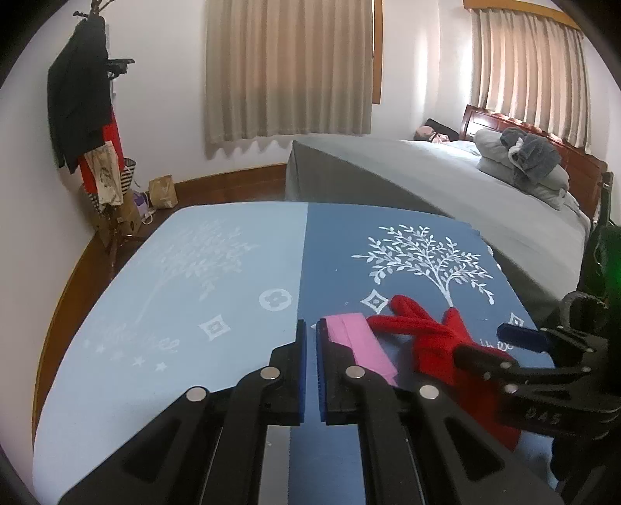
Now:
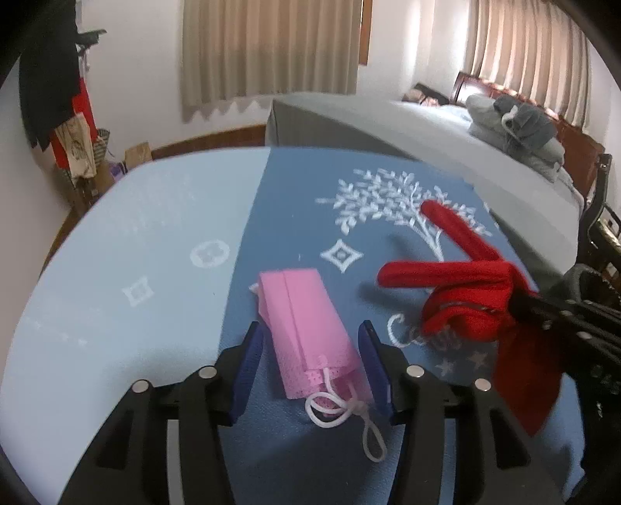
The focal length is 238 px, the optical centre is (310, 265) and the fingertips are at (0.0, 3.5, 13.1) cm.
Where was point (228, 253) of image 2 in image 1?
[290, 299]
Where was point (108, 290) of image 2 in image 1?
[186, 325]
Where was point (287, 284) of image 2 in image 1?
[344, 325]
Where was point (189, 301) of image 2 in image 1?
[264, 336]
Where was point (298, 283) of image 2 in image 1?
[351, 324]
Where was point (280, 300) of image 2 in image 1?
[341, 337]
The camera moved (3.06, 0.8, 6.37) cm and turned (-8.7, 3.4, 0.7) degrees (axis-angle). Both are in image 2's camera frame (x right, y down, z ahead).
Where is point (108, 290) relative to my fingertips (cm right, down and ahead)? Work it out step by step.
In image 1: (186, 325)
Lens distortion: too large to triangulate
Estimated depth ≈ 14.6 cm
Right of the camera ≈ -17.1 cm
Down from the camera ≈ 2.2 cm
Offset = (right, down, depth) − fingertips = (-17.1, 2.2, 14.6) − (0.0, 3.5, 13.1) = (-17.1, -1.3, 1.5) cm
Between the fingers? no
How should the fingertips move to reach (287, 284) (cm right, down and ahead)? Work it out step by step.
In image 1: (344, 325)
Lens distortion: small
Corrected for the turn = (344, 325) rotated by (8.7, -3.4, -0.7) degrees = (329, 287)
Disparity in x = 329 − 287 = 42 px
Pixels from centre = 329 − 310 = 19 px
Depth = (focal length × move right − pixels from centre × move ahead) / disparity = (238 × 3.06 − 19 × 6.37) / 42 = (728.28 − 121.03) / 42 = 607.25 / 42 = 14.5 cm
Right of the camera = (x − centre x) × depth / focal length = (287 − 310) × 14.5 / 238 = -1.4 cm
Down from the camera = (y − centre y) × depth / focal length = (284 − 265) × 14.5 / 238 = 1.2 cm
Offset = (right, down, depth) − fingertips = (-1.4, 1.2, 14.5) − (0.0, 3.5, 13.1) = (-1.4, -2.3, 1.4) cm
Between the fingers? no
